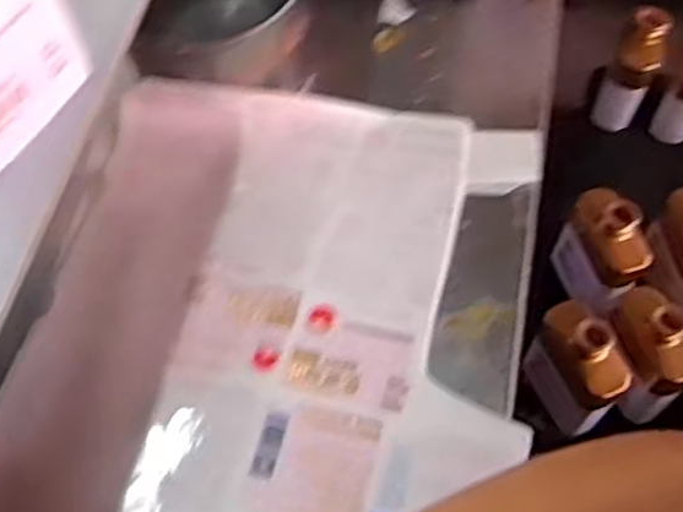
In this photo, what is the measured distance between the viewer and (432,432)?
476mm

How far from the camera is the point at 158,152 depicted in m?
0.567

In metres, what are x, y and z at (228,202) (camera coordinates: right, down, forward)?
(-0.073, -0.035, 0.549)

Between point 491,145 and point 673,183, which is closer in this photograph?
point 491,145

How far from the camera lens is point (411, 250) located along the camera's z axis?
21.00 inches

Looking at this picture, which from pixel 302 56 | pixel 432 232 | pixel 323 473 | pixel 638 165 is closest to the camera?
pixel 323 473

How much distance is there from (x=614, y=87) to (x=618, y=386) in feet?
1.476

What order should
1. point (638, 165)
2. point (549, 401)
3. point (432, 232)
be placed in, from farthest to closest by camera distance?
point (638, 165) → point (549, 401) → point (432, 232)

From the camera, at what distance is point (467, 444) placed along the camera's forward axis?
46.9cm

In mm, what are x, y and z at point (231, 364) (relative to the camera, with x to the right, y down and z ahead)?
(-66, 65, 506)

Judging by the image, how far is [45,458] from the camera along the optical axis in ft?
1.559

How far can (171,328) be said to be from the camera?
51.8 cm

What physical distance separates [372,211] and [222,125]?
0.390ft

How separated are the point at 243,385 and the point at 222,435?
0.032 metres

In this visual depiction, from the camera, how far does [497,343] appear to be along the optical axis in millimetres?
501

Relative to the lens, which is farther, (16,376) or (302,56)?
(302,56)

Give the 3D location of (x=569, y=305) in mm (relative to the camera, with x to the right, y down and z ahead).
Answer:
(237, 52, 889)

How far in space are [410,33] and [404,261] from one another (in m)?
0.193

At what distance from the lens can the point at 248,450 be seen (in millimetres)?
478

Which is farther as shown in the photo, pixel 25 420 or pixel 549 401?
pixel 549 401

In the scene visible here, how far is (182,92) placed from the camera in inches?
22.45

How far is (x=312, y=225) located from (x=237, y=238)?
4.8 centimetres

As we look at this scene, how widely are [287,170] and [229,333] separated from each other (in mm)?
118
